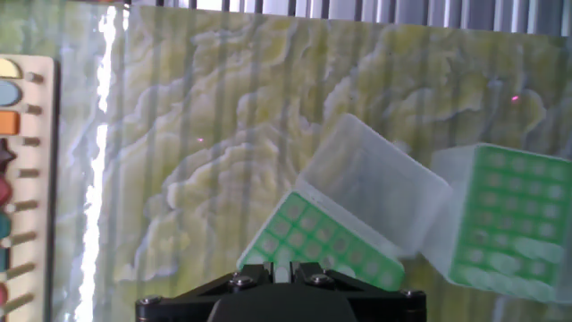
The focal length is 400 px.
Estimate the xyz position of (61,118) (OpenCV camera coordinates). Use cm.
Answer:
(-27.6, -4.7, 49.3)

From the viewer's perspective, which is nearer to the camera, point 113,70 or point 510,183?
point 510,183

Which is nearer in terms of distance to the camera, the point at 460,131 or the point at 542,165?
the point at 542,165

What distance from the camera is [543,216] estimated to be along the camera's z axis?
34.4cm

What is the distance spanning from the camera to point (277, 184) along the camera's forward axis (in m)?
0.49

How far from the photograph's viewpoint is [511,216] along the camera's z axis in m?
0.35

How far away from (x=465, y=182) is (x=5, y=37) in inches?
21.51

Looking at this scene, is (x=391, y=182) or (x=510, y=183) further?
(x=391, y=182)

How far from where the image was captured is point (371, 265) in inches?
13.62

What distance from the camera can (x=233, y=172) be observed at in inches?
19.18

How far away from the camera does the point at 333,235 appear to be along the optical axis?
13.83 inches

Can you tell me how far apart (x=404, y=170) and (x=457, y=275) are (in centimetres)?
15.4

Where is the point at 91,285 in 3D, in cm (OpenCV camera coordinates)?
(-24.0, 15.7, 49.5)

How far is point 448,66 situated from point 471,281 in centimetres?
25.2

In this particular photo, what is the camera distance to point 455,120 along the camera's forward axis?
0.48 meters

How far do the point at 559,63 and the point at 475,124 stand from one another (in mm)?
120

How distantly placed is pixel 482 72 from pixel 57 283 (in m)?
0.57

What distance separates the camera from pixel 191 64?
48.7 centimetres

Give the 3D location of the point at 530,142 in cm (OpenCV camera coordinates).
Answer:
(28.3, -1.7, 47.5)

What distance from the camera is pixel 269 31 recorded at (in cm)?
48.4

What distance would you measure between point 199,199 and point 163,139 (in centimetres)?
8.5
